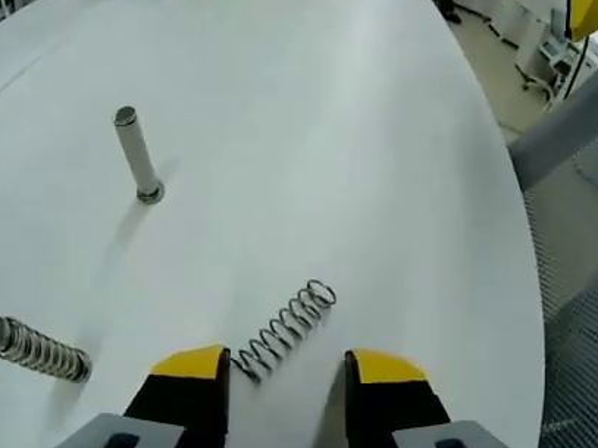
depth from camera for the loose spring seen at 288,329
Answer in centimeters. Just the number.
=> 13.2
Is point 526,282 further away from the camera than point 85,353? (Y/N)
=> Y
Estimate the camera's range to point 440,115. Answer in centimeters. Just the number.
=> 24.6
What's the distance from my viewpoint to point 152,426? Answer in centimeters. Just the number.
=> 6.2
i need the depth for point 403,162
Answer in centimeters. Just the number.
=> 20.2
